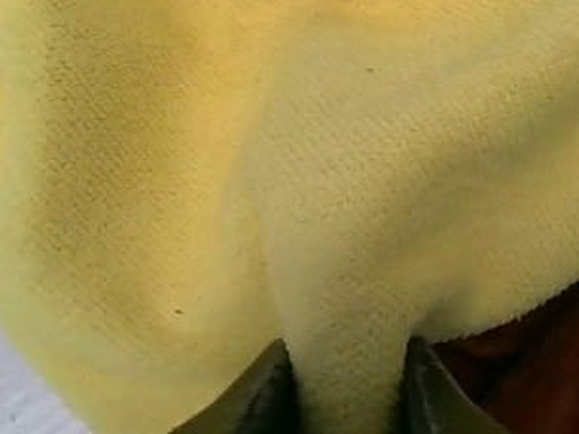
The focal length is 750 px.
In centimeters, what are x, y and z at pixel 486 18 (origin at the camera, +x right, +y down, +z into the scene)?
(3.8, -3.9, 14.1)

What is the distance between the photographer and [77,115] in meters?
0.155

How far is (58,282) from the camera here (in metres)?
0.153

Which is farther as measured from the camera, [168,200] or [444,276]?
[168,200]

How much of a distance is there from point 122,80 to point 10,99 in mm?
22

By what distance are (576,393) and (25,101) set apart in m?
0.127

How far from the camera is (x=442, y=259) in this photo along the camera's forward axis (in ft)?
0.443

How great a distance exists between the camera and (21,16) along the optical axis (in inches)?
6.11

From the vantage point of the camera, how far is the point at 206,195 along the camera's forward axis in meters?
0.155

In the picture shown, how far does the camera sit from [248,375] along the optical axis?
12.2 centimetres

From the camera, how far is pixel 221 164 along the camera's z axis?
0.155m

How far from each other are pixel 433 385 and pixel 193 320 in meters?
0.056

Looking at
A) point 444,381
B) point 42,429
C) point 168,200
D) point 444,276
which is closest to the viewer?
point 444,381

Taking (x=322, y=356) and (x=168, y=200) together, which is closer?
(x=322, y=356)

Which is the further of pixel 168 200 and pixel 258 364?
pixel 168 200

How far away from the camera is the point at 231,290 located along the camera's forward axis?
0.145 metres

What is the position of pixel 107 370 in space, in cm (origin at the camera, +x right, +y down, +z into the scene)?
(-3.6, 3.1, 15.5)

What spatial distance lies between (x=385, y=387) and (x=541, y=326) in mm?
44

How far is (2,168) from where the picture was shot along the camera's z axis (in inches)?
6.19

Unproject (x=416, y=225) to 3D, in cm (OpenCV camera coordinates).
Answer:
(2.3, 0.2, 13.2)

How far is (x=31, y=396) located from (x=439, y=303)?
3.97 inches

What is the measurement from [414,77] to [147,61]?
0.188 feet

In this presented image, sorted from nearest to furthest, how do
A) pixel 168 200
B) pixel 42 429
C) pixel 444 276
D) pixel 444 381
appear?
pixel 444 381
pixel 444 276
pixel 168 200
pixel 42 429
